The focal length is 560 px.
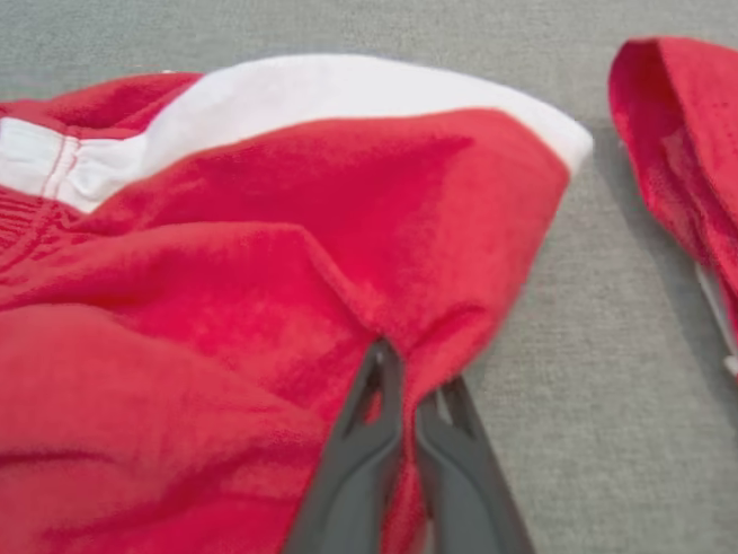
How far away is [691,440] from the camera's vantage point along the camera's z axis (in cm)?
12.6

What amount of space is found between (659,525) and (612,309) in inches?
2.24

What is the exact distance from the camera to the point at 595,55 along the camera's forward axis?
21.4cm

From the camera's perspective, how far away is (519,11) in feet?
0.77

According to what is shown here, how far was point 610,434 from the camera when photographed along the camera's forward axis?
128 millimetres

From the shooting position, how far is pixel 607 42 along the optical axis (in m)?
0.22

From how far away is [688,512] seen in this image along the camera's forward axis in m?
0.12

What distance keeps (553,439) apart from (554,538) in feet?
0.08

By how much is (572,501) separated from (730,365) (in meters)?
0.05

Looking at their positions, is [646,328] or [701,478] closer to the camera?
[701,478]

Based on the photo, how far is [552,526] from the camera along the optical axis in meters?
0.12

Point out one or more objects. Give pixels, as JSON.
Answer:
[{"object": "red cloth", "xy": [142, 318]}]

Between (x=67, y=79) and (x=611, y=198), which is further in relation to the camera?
(x=67, y=79)

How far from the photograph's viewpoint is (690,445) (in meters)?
0.12

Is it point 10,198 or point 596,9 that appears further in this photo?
point 596,9

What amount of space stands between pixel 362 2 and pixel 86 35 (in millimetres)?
119

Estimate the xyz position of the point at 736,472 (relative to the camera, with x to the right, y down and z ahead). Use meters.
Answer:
(0.088, 0.046, 0.120)

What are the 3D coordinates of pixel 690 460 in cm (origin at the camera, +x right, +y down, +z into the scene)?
(7.7, 4.4, 12.3)
